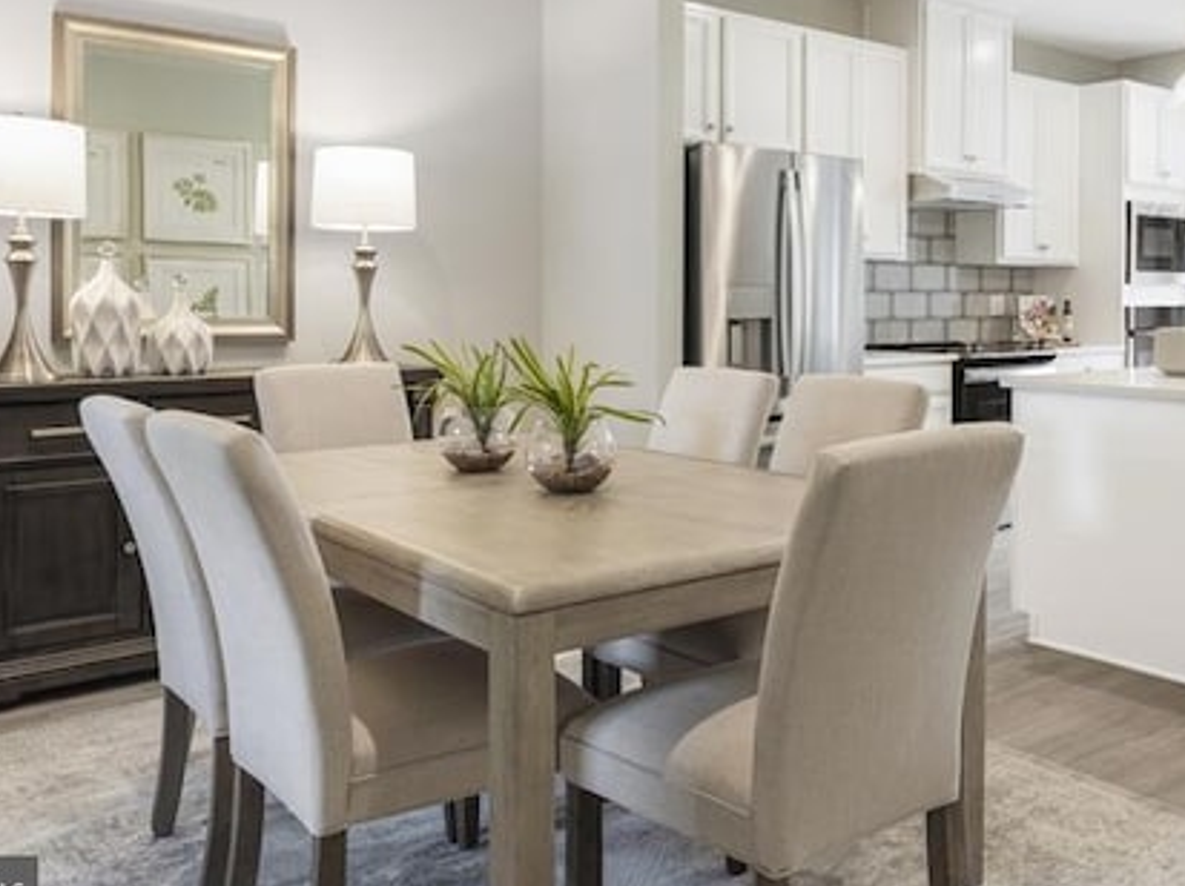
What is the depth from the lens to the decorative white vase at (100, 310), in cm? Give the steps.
Opposite edges: (107, 244), (106, 377)
Physical size across the view ≈ 38.3 cm
Apparent size = √((107 − 106)² + (377 − 244)²) = 133 px
Focal length ≈ 1150 px
Depth = focal length × physical size / apparent size = 1150 × 38.3 / 133 = 331.2 cm
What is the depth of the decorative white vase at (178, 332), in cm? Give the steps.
Opposite edges: (176, 276), (196, 374)
Physical size across the view ≈ 30.2 cm
Apparent size = √((196 − 176)² + (374 − 276)²) = 100 px
Depth = focal length × physical size / apparent size = 1150 × 30.2 / 100 = 347.3 cm
